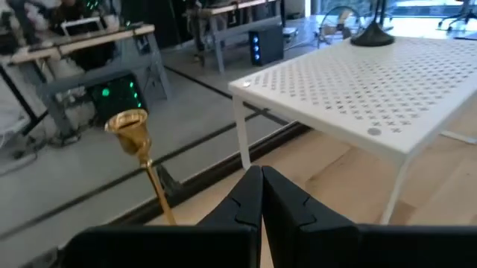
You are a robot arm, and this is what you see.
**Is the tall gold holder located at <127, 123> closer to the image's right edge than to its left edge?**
No.

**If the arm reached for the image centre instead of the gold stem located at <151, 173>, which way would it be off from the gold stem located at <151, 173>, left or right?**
Right.

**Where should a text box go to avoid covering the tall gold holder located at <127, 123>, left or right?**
Right.

